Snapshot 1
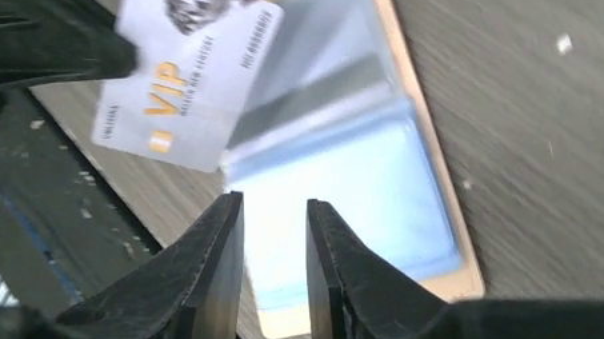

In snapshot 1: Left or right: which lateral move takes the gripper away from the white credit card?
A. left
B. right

B

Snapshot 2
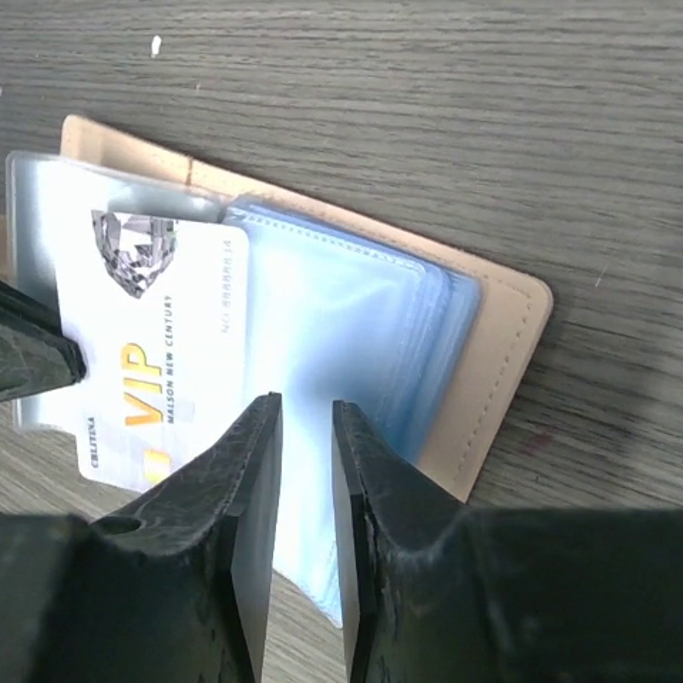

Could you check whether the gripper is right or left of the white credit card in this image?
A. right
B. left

A

